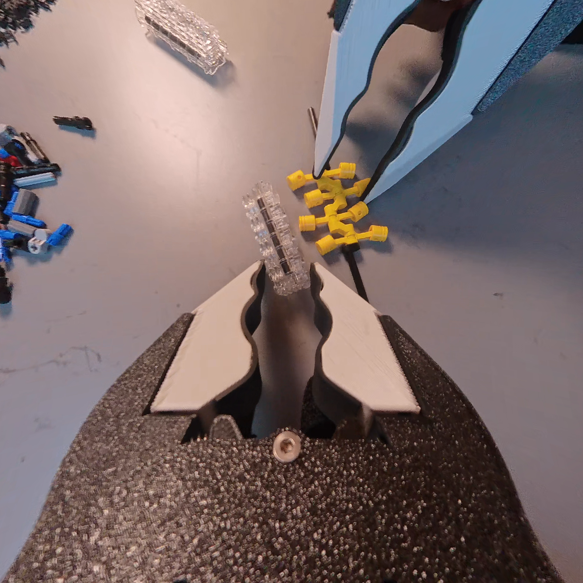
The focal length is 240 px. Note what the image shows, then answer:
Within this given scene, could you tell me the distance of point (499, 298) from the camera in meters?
0.157

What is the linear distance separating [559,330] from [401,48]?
0.756 feet

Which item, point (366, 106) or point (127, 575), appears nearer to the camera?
point (127, 575)

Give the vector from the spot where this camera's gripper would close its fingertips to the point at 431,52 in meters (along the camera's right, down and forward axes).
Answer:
(0.108, -0.169, 0.035)

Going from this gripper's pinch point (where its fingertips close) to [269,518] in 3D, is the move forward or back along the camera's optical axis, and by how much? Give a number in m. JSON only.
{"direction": "back", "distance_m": 0.110}

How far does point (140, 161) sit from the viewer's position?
0.167 meters

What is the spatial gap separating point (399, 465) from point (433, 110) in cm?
14.9

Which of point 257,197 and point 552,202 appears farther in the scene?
point 552,202

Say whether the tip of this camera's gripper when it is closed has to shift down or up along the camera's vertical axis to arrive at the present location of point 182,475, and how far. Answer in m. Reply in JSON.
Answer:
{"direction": "down", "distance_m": 0.050}

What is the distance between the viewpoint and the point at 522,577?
0.037 metres

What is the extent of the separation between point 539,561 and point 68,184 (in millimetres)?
253

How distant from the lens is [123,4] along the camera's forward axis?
18.6 centimetres

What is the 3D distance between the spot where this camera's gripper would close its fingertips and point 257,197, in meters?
0.047

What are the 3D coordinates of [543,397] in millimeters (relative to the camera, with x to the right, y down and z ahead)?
(152, 64, 147)

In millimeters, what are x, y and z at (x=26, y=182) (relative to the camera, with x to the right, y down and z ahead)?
(-171, -70, 158)

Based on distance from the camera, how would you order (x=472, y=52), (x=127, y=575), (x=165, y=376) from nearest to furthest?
1. (x=127, y=575)
2. (x=165, y=376)
3. (x=472, y=52)

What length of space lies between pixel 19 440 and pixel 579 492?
316 mm

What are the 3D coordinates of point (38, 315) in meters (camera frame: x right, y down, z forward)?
(-0.153, 0.014, 0.148)

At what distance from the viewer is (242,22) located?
18.7 centimetres

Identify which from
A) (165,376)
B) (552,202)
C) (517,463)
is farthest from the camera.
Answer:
(552,202)

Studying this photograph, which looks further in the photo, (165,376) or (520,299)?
(520,299)

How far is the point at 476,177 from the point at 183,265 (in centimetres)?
20.9

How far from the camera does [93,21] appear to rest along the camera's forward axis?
183 millimetres

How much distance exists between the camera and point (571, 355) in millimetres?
152

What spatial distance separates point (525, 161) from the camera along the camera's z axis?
17.4 centimetres

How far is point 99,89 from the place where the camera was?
174 mm

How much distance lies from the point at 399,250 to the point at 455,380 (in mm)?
87
